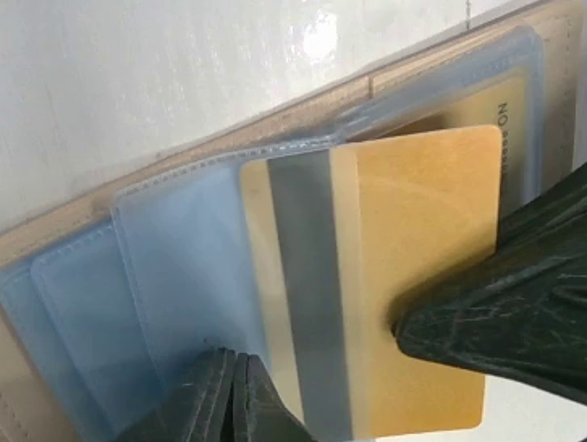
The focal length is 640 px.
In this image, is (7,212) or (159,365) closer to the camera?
(7,212)

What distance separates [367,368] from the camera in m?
0.159

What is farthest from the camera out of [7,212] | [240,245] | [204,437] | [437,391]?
[437,391]

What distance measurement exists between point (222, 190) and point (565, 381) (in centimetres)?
8.7

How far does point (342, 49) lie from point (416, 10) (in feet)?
0.065

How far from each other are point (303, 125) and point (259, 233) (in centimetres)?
2.5

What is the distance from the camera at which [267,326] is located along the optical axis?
148 mm

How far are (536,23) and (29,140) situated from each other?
0.118 metres

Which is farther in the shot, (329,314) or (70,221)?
(329,314)

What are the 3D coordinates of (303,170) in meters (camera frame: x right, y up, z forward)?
(0.002, 0.010, 0.134)

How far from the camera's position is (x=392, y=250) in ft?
0.474

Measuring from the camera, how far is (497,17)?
157 mm

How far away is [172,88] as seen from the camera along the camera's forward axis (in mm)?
122

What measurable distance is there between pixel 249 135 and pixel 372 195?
0.029 meters

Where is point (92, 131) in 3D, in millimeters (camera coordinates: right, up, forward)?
(-37, 16, 118)

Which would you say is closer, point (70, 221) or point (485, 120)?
point (70, 221)

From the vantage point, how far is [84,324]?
12.5 centimetres

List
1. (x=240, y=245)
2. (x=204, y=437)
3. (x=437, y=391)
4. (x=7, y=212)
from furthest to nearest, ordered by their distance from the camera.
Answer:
(x=437, y=391) → (x=240, y=245) → (x=7, y=212) → (x=204, y=437)

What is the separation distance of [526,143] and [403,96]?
0.042 meters

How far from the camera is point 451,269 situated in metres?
0.147

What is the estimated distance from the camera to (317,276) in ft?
0.478

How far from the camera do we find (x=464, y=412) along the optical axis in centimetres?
16.5

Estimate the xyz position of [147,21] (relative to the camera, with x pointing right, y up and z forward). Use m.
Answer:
(-0.026, 0.035, 0.116)
